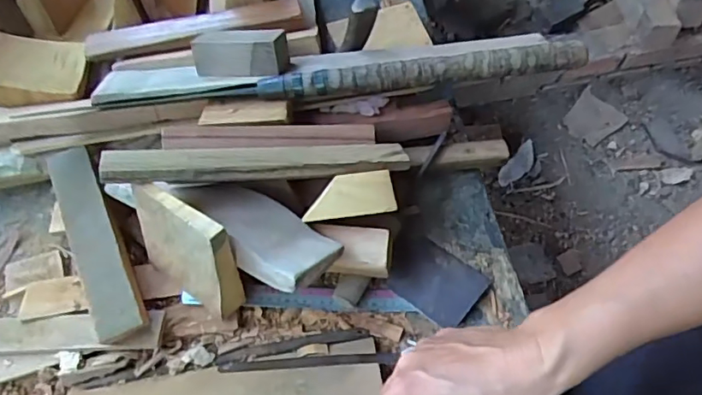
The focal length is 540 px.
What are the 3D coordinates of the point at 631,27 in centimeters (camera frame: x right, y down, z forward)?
(78.7, -47.7, 151.1)

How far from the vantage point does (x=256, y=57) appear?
2.107ft

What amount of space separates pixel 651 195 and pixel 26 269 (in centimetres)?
139.1

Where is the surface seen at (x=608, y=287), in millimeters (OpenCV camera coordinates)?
(154, 54, 323)

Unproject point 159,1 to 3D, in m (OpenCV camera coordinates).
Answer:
(-0.276, -0.284, 0.778)

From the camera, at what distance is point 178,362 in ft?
1.87

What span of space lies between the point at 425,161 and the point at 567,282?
2.474ft

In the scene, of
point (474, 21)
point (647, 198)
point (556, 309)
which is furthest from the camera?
point (474, 21)

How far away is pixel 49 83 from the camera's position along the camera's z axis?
0.69 m

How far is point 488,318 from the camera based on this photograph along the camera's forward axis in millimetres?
615

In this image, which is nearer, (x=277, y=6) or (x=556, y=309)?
(x=556, y=309)

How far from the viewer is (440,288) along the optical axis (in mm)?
613

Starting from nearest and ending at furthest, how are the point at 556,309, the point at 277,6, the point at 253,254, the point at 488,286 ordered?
the point at 556,309, the point at 253,254, the point at 488,286, the point at 277,6

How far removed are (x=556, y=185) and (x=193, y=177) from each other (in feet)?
3.70

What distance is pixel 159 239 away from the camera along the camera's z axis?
1.861ft

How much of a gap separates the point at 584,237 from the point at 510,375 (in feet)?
3.67

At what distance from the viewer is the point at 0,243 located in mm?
677

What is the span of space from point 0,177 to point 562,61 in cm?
69.3

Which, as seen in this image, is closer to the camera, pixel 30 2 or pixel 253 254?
pixel 253 254

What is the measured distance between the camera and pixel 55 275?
63.8cm

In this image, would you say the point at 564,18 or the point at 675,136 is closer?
the point at 675,136

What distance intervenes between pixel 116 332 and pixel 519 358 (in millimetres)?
407

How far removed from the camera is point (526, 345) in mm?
326
